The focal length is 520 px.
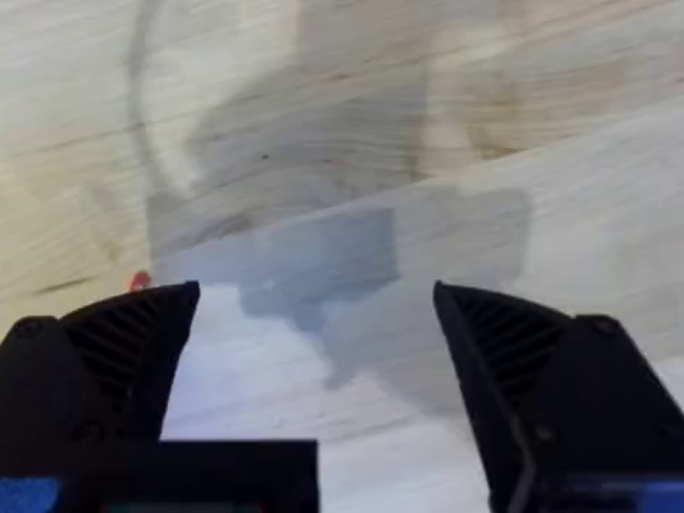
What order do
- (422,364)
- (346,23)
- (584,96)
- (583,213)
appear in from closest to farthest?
1. (346,23)
2. (584,96)
3. (583,213)
4. (422,364)

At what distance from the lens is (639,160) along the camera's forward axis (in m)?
0.260

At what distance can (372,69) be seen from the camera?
0.234 m

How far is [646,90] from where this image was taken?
24.8cm

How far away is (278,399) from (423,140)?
0.522ft

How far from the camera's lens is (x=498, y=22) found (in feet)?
0.760

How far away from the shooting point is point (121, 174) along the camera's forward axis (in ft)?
0.787

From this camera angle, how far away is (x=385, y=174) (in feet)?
0.824

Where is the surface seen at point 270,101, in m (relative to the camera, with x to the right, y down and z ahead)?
(-0.033, -0.070, 0.234)

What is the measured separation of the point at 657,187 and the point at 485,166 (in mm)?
88

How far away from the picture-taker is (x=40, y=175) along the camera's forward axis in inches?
9.32

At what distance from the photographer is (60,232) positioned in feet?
0.811

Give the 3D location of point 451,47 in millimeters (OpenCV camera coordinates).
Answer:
(48, -93, 233)

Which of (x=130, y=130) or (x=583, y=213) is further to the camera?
(x=583, y=213)

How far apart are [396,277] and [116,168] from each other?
0.147m

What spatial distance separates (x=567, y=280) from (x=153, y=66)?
22.9cm

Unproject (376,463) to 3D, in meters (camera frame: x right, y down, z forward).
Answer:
(0.020, 0.122, 0.310)

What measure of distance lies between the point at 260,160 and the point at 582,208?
161 mm

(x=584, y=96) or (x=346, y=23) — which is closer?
(x=346, y=23)

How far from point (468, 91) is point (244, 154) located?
0.350 ft

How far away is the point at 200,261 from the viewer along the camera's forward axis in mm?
258

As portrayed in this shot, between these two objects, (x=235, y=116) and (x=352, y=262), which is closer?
(x=235, y=116)

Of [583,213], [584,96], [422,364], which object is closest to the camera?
[584,96]
